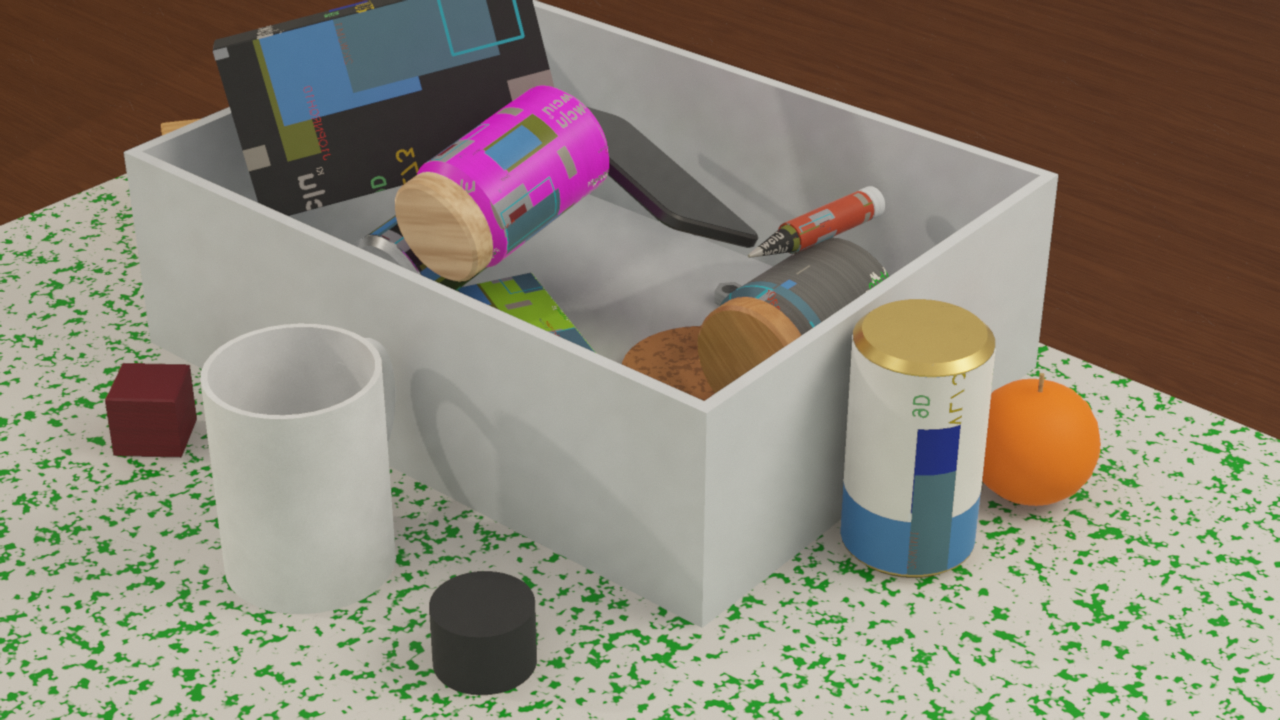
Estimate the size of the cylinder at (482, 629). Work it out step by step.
Actual size ≈ 5.7 cm
Edges: (481, 571), (485, 694)
Size in pixels = sqrt((485 - 481)^2 + (694 - 571)^2) = 123 px
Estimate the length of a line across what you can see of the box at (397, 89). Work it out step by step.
Actual size ≈ 17.1 cm
Edges: (237, 131), (545, 51)
Size in pixels = sqrt((545 - 237)^2 + (131 - 51)^2) = 318 px
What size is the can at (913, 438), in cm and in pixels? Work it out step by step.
Actual size ≈ 13.3 cm
Edges: (900, 576), (928, 299)
Size in pixels = sqrt((928 - 900)^2 + (576 - 299)^2) = 278 px
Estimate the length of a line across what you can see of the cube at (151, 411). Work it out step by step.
Actual size ≈ 4.9 cm
Edges: (151, 363), (151, 456)
Size in pixels = 456 - 363 = 93 px
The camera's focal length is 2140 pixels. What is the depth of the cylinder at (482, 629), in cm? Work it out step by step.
Distance = focal length * actual size / size in pixels = 2140 * 5.7 / 123 = 99.2 cm
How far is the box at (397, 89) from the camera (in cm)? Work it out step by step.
Distance = focal length * actual size / size in pixels = 2140 * 17.1 / 318 = 115.1 cm
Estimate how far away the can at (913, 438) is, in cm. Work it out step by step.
Distance = focal length * actual size / size in pixels = 2140 * 13.3 / 278 = 102.4 cm
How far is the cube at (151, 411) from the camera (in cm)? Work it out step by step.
Distance = focal length * actual size / size in pixels = 2140 * 4.9 / 93 = 112.8 cm
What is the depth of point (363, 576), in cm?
101.0
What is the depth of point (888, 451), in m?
0.99
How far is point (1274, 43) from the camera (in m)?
3.11
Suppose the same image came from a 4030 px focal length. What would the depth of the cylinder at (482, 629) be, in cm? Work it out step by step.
Distance = focal length * actual size / size in pixels = 4030 * 5.7 / 123 = 186.8 cm
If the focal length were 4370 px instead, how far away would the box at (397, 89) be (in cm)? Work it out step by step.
Distance = focal length * actual size / size in pixels = 4370 * 17.1 / 318 = 235.0 cm
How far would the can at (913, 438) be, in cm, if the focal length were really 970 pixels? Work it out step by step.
Distance = focal length * actual size / size in pixels = 970 * 13.3 / 278 = 46.4 cm
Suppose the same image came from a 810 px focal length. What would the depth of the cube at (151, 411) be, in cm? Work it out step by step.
Distance = focal length * actual size / size in pixels = 810 * 4.9 / 93 = 42.7 cm
